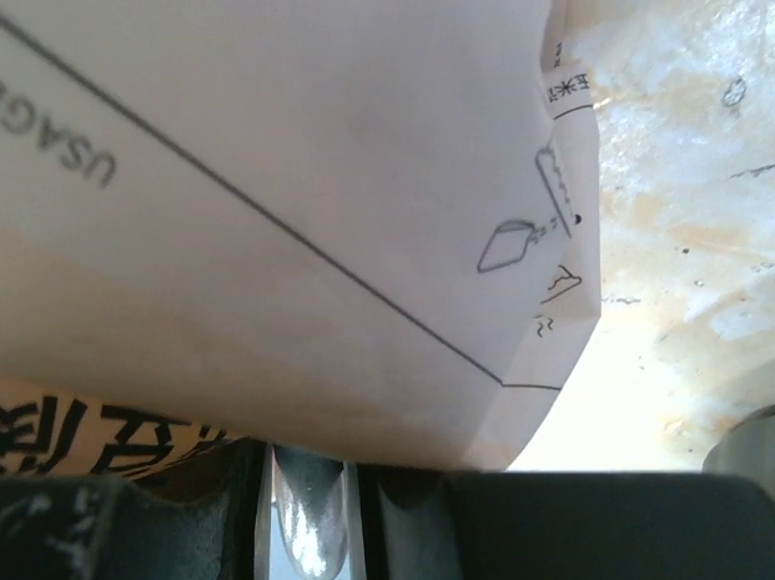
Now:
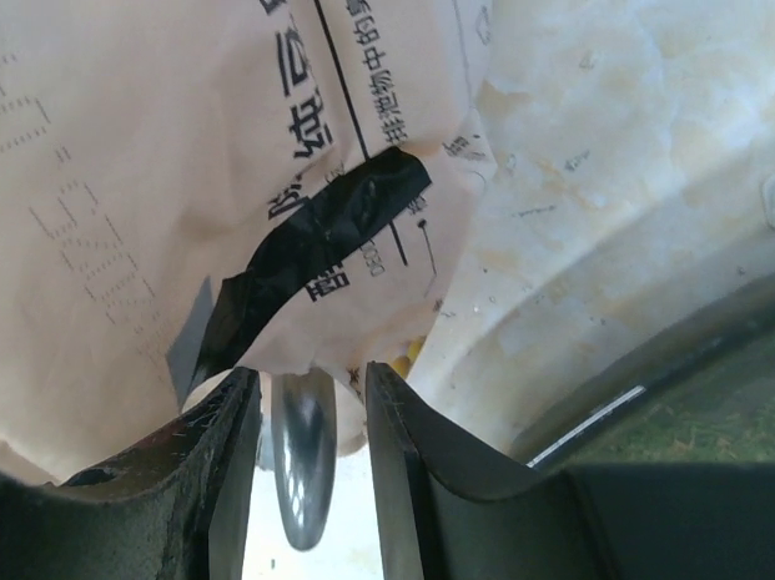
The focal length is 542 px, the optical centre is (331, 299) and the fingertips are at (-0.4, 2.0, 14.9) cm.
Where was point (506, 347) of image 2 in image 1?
[723, 332]
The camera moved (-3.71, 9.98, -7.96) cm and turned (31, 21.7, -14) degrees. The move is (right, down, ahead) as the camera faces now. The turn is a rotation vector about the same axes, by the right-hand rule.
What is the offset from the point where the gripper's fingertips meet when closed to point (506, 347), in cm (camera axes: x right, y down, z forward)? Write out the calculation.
Same point in image 1: (723, 332)
Lens distortion: small
Corrected for the turn = (723, 332) rotated by (-31, -21.7, 14) degrees = (462, 714)
Parallax in y = 714 - 347 = 367 px
Pixels from centre = 714 - 299 = 415 px
Depth = (focal length * move down - pixels from centre * move ahead) / parallax = (542 * 9.98 - 415 * (-7.96)) / 367 = (5409.16 - (-3303.4)) / 367 = 8712.56 / 367 = 23.7 cm
Right of the camera = (x - centre x) * depth / focal length = (506 - 331) * 23.7 / 542 = 7.7 cm
Down from the camera = (y - centre y) * depth / focal length = (347 - 299) * 23.7 / 542 = 2.1 cm
Offset = (right, down, depth) - fingertips = (7.7, 2.1, 23.7) - (-0.4, 2.0, 14.9) = (8.1, 0.1, 8.8) cm
Between the fingers? no
